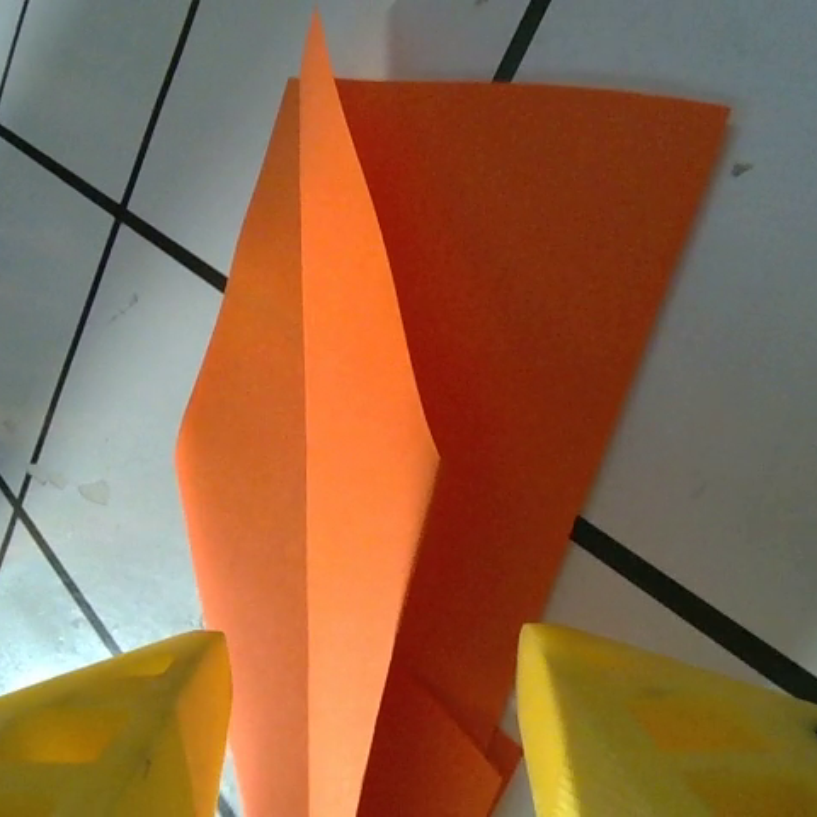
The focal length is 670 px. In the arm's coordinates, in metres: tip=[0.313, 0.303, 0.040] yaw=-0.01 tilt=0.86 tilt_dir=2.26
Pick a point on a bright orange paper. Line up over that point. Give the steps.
Bright orange paper: at (455, 259)
Spot straight below the gripper: (463, 635)
Gap right in the image ≈ 0.003 m
Gap up in the image ≈ 0.066 m
Image right, in the arm's axes = (cos(yaw), sin(yaw)) = (cos(-0.01), sin(-0.01)) = (1.000, -0.010)
Image up, in the arm's axes = (-sin(yaw), cos(yaw)) = (0.010, 1.000)
Move = gap right · image right + gap up · image up = 0.003 · (1.000, -0.010) + 0.066 · (0.010, 1.000) = (0.004, 0.066) m
New position = tip + move = (0.313, 0.303) + (0.004, 0.066) = (0.317, 0.369) m
Distance to move = √(0.004² + 0.066²) = 0.066 m
Lined up to begin with (within 0.02 m)? 0.066 ≥ 0.02, so no
